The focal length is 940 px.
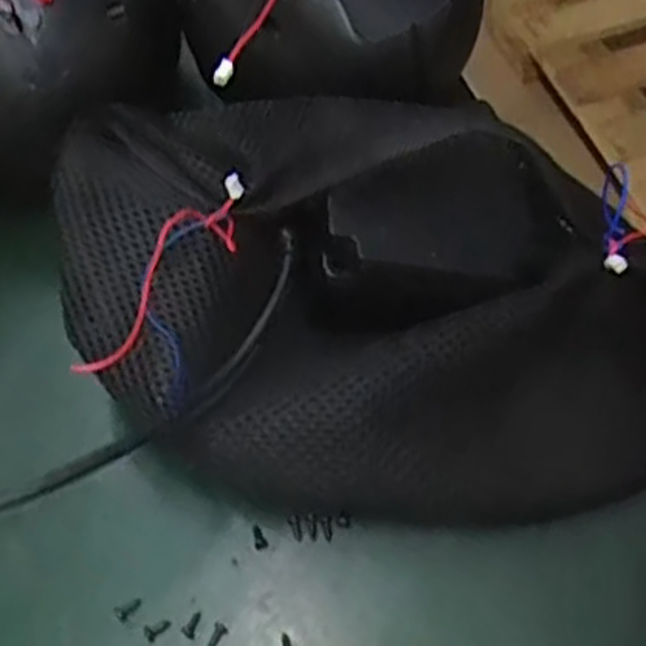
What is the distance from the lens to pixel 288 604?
32.9cm

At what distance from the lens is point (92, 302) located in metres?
0.34

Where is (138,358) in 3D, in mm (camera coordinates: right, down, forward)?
(-64, 12, 329)

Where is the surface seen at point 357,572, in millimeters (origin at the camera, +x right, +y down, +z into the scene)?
(12, 88, 334)

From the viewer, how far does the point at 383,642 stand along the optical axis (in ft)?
1.05

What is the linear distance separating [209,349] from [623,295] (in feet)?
0.52

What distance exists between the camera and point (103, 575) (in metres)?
0.34

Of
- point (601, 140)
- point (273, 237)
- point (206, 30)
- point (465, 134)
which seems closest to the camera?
point (465, 134)

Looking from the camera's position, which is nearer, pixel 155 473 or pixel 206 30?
pixel 155 473

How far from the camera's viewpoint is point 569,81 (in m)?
1.20

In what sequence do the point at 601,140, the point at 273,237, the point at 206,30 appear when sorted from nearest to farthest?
1. the point at 273,237
2. the point at 206,30
3. the point at 601,140

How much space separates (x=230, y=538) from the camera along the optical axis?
0.34m

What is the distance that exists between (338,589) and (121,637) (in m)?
0.08

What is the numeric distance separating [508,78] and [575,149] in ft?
0.47

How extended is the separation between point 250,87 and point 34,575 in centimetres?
20.0

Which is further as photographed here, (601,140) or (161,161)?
(601,140)

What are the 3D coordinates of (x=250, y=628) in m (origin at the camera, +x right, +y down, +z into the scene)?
(-0.025, 0.105, 0.326)

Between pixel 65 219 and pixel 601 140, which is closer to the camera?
pixel 65 219

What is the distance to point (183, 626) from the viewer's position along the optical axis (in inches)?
12.95

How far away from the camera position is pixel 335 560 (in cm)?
33.7

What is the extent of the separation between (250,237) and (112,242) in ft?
0.16

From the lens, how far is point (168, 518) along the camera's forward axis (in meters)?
0.35

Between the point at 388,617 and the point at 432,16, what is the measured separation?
22.9cm
